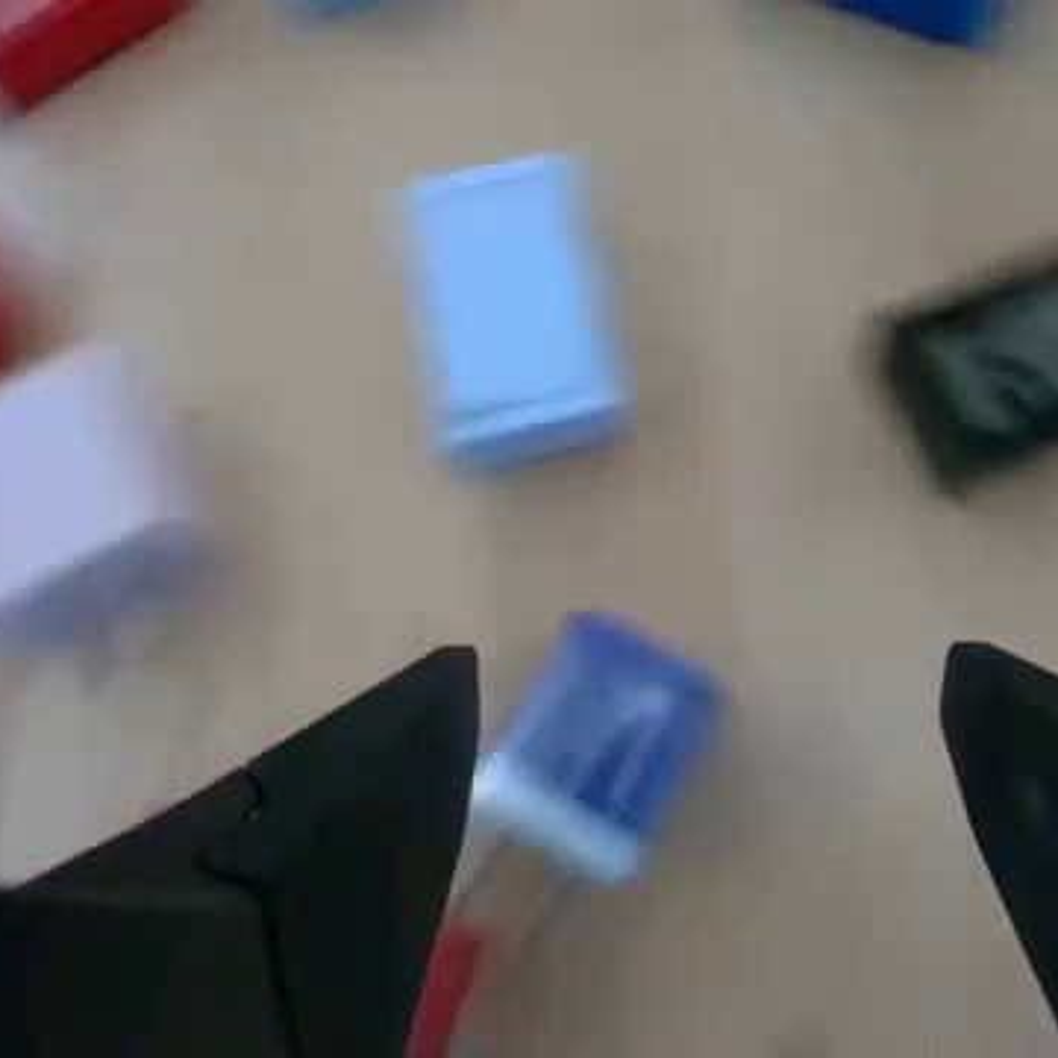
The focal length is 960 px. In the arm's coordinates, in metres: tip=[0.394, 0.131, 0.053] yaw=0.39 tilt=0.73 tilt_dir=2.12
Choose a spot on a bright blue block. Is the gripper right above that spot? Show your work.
Bright blue block: pixel (524, 377)
Spot straight below the gripper: (742, 755)
Gap right in the picture ~ -0.039 m
Gap up in the picture ~ 0.069 m
Picture right, in the arm's axes = (cos(yaw), sin(yaw)) = (cos(0.39), sin(0.39)) = (0.925, 0.380)
Picture up, in the arm's axes = (-sin(yaw), cos(yaw)) = (-0.380, 0.925)
Move = gap right * picture right + gap up * picture up = -0.039 * (0.925, 0.380) + 0.069 * (-0.380, 0.925) = (-0.062, 0.049) m
Target = tip + move = (0.394, 0.131) + (-0.062, 0.049) = (0.332, 0.180) m
Length of the move = sqrt((-0.062)**2 + 0.049**2) = 0.079 m
Lined up (within 0.02 m)? 0.079 >= 0.02, so no
